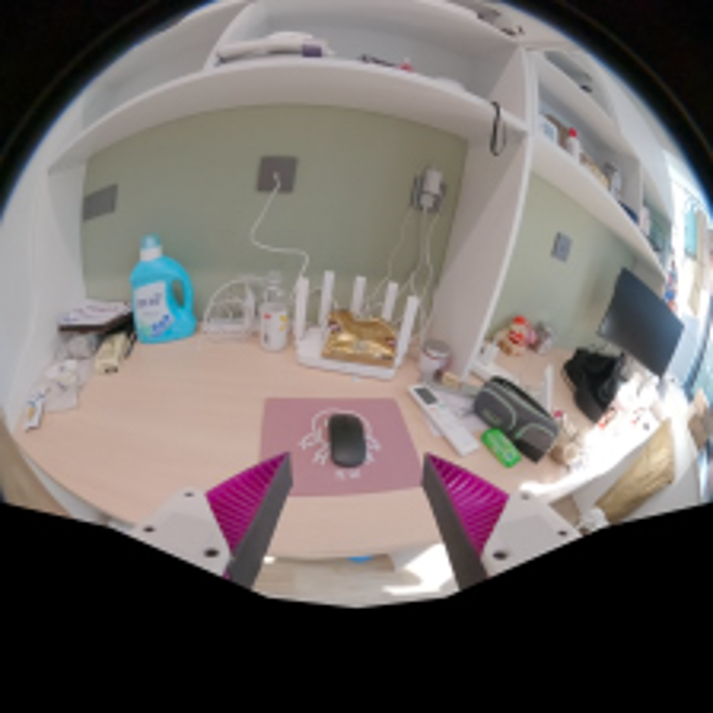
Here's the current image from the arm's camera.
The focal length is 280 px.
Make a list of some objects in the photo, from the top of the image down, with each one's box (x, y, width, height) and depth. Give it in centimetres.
- white power adapter: [417, 169, 25, 41], 56.5 cm
- blue detergent bottle: [131, 236, 66, 108], 56.2 cm
- clear plastic bottle: [258, 271, 32, 79], 58.6 cm
- gold snack bag: [321, 309, 77, 57], 59.2 cm
- black bag: [474, 376, 86, 86], 48.8 cm
- white remote control: [407, 385, 70, 70], 48.2 cm
- pink mouse pad: [261, 398, 162, 99], 46.8 cm
- black computer mouse: [328, 414, 38, 54], 44.6 cm
- green packet: [481, 430, 41, 38], 46.8 cm

